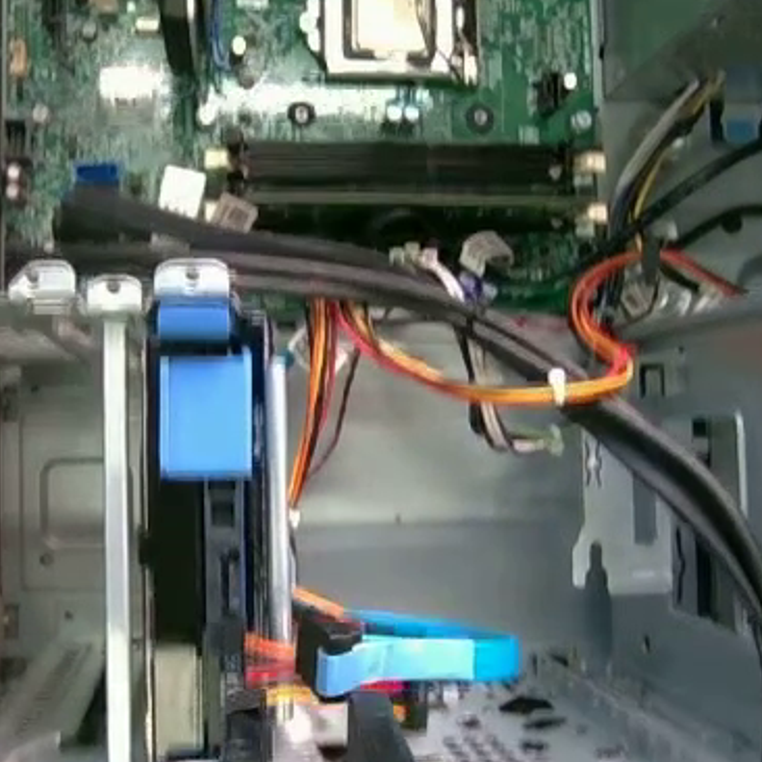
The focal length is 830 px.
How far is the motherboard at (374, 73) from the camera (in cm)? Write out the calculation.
Actual span ≈ 24.6 cm
Opposite edges: (3, 73), (596, 73)
Apparent span = 596 - 3 = 593 px
Depth = focal length × actual span / apparent span = 830 × 24.6 / 593 = 34.4 cm
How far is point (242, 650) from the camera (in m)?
0.190
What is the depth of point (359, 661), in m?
0.167
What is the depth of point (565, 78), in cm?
33.4
